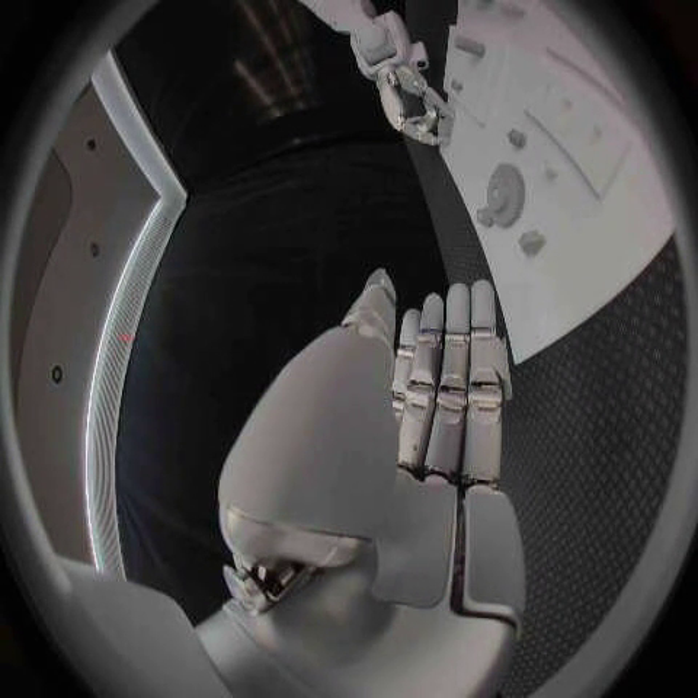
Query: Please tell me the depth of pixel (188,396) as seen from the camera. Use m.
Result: 0.702 m.
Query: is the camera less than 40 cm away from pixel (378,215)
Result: no
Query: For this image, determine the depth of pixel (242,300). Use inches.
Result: Estimated at 32.6 in.
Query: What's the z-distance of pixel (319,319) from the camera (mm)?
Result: I'd say 758 mm.
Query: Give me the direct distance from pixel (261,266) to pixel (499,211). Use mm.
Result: 961 mm or so.
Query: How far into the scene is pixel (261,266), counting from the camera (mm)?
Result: The depth is 880 mm.
